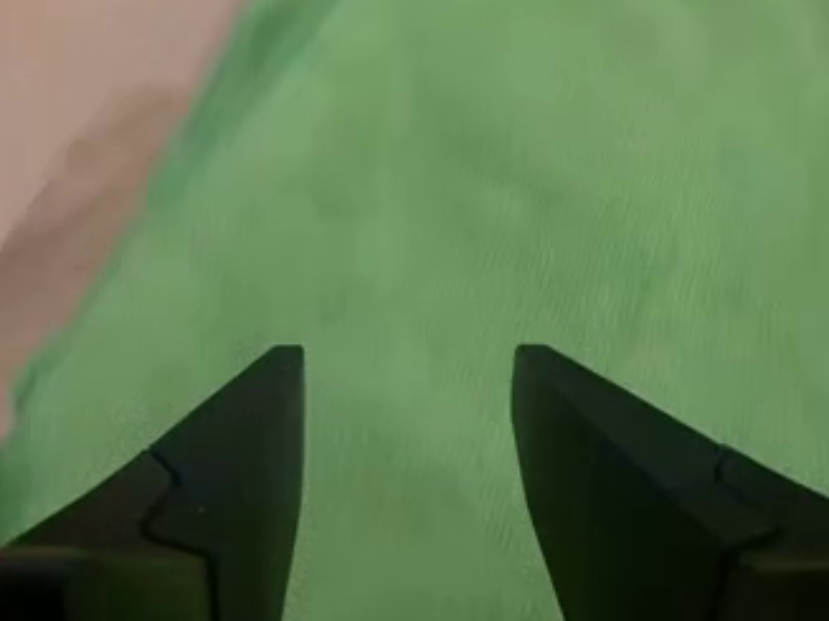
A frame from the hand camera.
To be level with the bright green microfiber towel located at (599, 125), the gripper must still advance 12 cm.
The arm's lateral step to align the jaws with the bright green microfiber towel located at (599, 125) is 6 cm right.
